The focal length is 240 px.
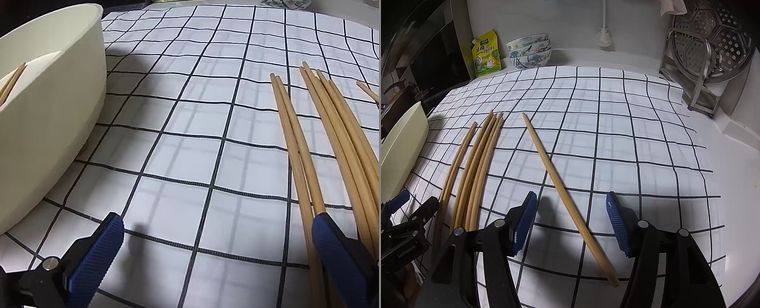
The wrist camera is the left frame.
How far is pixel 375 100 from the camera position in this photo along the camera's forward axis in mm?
173

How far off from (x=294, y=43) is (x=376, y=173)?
199 mm

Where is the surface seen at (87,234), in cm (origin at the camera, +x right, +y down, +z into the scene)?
(-6.2, 4.8, 12.6)

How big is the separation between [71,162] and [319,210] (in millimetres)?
164

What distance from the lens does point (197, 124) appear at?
0.573 ft

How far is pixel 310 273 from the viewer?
0.10 meters

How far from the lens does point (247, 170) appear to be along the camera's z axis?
0.14 m

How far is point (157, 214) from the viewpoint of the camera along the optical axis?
13.1 centimetres

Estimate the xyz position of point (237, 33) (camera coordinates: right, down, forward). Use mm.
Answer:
(59, -158, 273)

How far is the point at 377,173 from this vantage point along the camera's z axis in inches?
4.82

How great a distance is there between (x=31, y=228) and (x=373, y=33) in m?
0.46

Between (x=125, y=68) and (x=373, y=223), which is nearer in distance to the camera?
(x=373, y=223)

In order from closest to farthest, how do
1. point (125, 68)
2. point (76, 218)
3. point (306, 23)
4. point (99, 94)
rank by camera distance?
point (76, 218) → point (99, 94) → point (125, 68) → point (306, 23)

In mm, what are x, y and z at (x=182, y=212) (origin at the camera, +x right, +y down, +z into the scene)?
(-4, 33, 130)

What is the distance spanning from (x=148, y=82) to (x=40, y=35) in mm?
194

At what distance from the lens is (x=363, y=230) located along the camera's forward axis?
10.2 cm

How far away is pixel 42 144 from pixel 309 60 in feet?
0.86

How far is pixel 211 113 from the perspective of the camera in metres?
0.18

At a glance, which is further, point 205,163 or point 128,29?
point 128,29

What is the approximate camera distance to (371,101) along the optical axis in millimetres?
173

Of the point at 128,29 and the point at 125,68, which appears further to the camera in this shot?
the point at 128,29

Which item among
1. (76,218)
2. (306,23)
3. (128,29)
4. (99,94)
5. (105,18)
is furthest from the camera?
(105,18)

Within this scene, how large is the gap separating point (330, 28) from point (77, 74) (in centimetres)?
33.0
